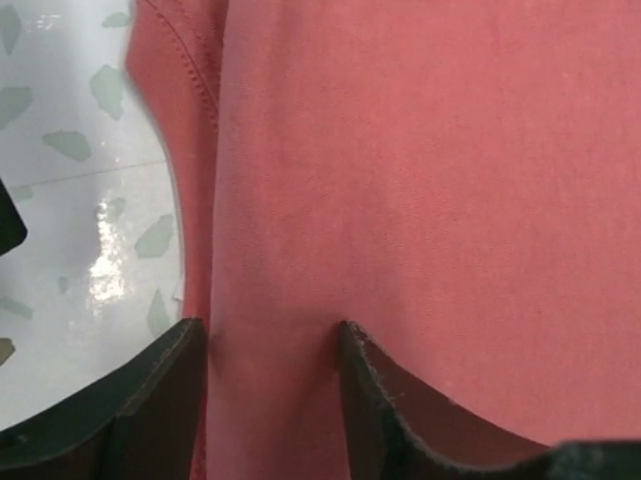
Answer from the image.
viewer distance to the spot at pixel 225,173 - 14.4cm
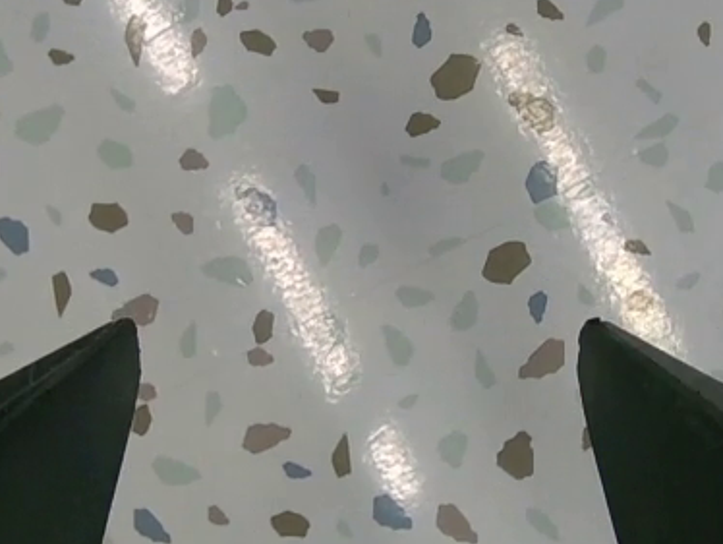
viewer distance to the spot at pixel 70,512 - 11.5cm
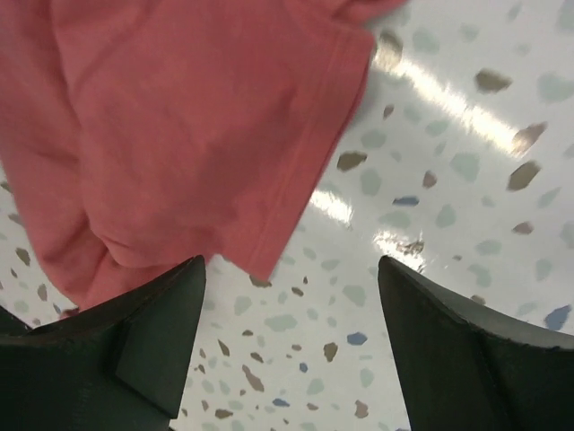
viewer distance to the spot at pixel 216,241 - 27.7cm
